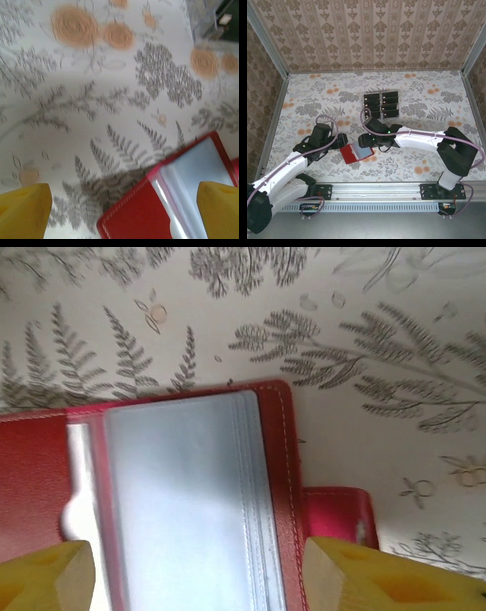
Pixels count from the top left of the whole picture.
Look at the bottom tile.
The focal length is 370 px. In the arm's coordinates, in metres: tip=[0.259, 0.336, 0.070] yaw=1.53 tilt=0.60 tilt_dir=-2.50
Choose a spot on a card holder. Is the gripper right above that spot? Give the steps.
Card holder: pixel (2, 477)
Spot straight below the gripper: (253, 507)
Offset right in the picture: about -0.110 m
Offset up in the picture: about 0.011 m
Picture right, in the arm's axes = (cos(yaw), sin(yaw)) = (cos(1.53), sin(1.53)) = (0.041, 0.999)
Picture up, in the arm's axes = (-sin(yaw), cos(yaw)) = (-0.999, 0.041)
Move = offset right * picture right + offset up * picture up = -0.110 * (0.041, 0.999) + 0.011 * (-0.999, 0.041) = (-0.015, -0.109) m
New position = tip + move = (0.259, 0.336) + (-0.015, -0.109) = (0.244, 0.227) m
Length of the move = sqrt((-0.015)^2 + (-0.109)^2) = 0.110 m
Lined up (within 0.02 m)? 0.110 >= 0.02, so no
